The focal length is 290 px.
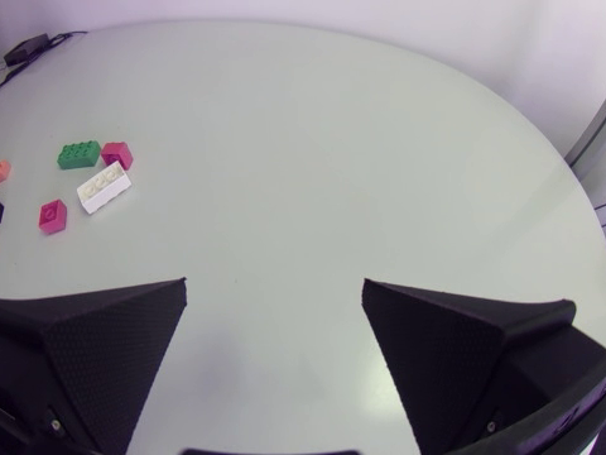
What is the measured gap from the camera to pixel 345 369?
0.721 feet

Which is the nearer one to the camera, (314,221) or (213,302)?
(213,302)

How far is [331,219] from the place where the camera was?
0.292 m

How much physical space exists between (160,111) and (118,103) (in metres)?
0.104

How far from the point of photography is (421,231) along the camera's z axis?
0.295 metres

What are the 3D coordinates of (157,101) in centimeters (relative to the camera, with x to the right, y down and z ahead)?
(-22.4, -19.4, 37.4)

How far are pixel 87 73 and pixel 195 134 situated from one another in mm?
400

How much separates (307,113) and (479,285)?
1.013 ft

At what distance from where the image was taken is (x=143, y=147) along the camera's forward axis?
0.324m

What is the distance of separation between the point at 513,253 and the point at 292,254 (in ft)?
0.908

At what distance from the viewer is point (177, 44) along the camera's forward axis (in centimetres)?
48.5

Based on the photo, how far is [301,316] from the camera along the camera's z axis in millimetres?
240

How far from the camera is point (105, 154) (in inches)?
10.85

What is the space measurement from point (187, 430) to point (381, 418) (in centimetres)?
16.0

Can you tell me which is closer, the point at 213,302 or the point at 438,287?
the point at 213,302

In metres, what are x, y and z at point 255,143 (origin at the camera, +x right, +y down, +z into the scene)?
(-0.057, -0.102, 0.338)

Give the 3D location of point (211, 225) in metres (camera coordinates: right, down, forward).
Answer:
(-0.091, -0.001, 0.276)

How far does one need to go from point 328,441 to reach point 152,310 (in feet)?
0.640

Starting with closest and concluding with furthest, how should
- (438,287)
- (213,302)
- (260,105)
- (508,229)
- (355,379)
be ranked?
1. (355,379)
2. (213,302)
3. (438,287)
4. (508,229)
5. (260,105)

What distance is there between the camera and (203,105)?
372mm

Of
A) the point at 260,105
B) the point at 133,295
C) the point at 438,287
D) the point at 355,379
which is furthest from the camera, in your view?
the point at 260,105

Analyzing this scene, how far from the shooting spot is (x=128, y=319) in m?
0.067
